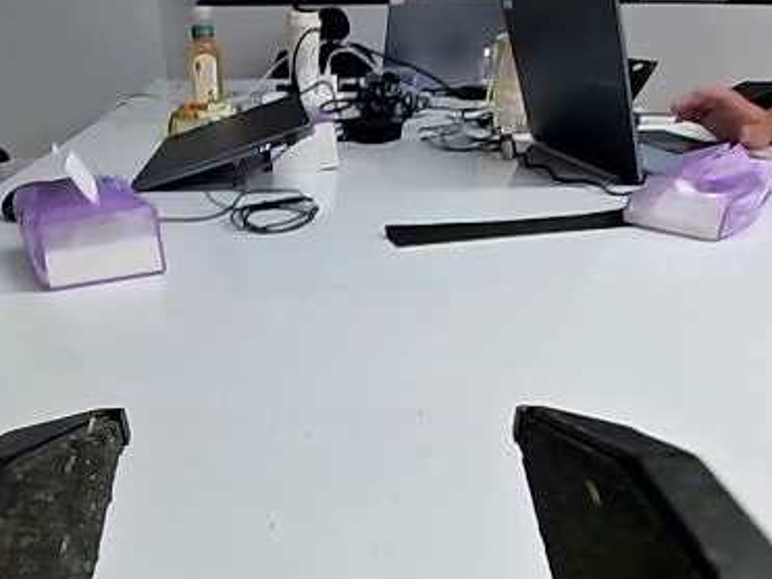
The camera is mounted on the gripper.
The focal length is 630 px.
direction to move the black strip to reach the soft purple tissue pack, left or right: right
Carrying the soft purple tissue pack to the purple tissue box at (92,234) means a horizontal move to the left in the frame.
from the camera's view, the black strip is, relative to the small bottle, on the right.
